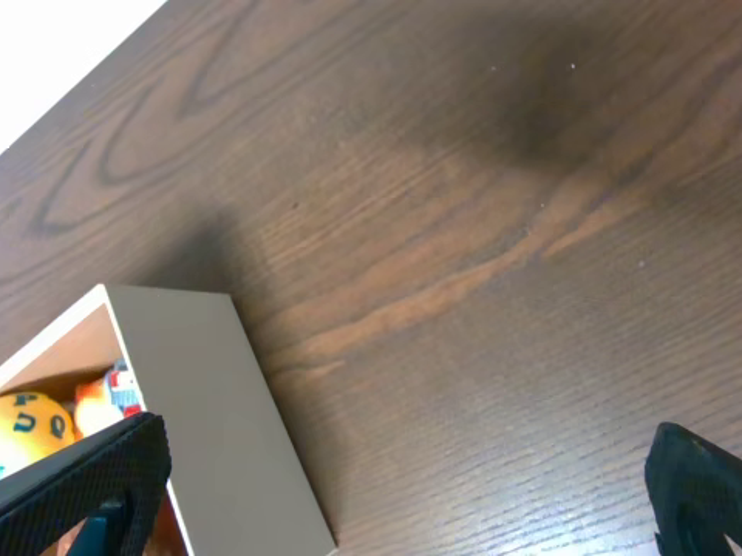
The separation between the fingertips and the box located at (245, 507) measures 0.206 meters.
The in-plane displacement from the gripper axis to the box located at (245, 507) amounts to 0.083 meters left and 0.149 meters down.
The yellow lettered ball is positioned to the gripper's left.
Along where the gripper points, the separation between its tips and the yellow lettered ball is 0.156 meters.
